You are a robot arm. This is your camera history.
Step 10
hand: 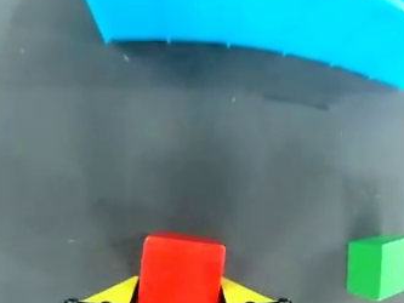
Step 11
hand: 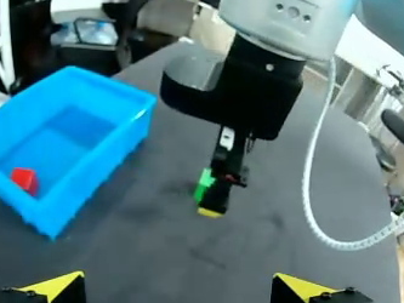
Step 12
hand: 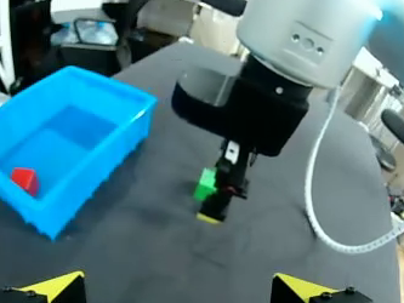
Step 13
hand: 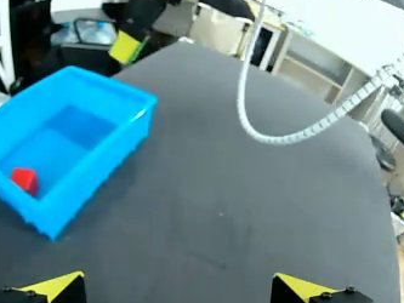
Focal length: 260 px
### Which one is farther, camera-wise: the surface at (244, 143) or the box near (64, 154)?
The surface at (244, 143), I'd say.

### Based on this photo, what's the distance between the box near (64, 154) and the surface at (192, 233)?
Just about 20.3 cm.

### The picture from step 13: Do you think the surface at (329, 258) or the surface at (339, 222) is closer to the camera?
the surface at (329, 258)

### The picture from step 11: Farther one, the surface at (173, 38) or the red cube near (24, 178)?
Looks like the surface at (173, 38).

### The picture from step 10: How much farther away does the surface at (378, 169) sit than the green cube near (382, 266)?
My estimate is 4.3 cm.

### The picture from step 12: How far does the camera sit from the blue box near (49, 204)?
Close to 19.1 cm.

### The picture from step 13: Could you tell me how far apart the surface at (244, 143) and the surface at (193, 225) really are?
Around 20.7 cm.

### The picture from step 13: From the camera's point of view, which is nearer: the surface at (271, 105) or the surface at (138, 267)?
That's the surface at (138, 267).

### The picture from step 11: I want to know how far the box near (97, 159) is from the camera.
Estimated at 25.3 cm.

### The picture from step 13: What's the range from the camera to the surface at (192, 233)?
Roughly 28.9 cm from the viewpoint.

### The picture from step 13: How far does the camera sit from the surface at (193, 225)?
29.9 cm or so.

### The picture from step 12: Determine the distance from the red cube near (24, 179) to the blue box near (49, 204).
7.8 cm

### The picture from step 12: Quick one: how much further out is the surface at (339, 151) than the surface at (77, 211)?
My estimate is 29.3 cm.

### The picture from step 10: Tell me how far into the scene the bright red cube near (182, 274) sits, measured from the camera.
8.1 cm or so.

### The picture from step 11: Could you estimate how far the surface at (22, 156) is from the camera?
Looks like 29.0 cm.

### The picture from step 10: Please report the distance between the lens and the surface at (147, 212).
Roughly 11.5 cm.

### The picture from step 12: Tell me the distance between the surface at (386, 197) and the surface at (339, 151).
Looks like 16.8 cm.

